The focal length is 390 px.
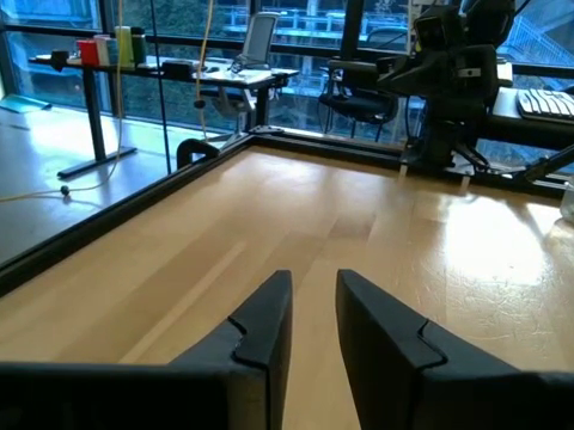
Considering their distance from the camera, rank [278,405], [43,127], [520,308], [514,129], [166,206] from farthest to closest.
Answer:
[43,127] → [514,129] → [166,206] → [520,308] → [278,405]

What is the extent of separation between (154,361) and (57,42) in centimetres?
439.6

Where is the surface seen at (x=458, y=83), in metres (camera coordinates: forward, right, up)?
(0.535, 0.231, 0.179)

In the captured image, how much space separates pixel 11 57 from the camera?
3.894 meters

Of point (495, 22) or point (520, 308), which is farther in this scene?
point (495, 22)

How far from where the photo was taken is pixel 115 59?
90.86 inches

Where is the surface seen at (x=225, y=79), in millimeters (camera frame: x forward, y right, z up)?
(2149, -346, 757)

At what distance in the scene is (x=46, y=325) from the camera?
312 mm

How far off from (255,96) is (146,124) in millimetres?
1543

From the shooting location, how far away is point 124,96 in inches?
141.13

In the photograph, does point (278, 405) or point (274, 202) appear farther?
point (274, 202)

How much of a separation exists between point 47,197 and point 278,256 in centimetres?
253.6

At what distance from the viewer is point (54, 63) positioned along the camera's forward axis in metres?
2.362

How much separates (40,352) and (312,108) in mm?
3245

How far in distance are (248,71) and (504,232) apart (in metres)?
2.211

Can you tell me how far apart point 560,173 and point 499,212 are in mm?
211

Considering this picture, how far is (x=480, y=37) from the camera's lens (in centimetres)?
57.5

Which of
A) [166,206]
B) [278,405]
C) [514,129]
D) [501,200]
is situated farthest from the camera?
[514,129]

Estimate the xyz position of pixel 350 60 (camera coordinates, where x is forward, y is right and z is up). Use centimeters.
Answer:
(114.1, 18.5, 45.1)

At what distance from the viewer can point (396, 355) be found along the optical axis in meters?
0.065

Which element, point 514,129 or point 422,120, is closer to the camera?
point 422,120

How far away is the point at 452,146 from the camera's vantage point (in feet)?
2.328

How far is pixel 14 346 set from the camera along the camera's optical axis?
28.8 cm
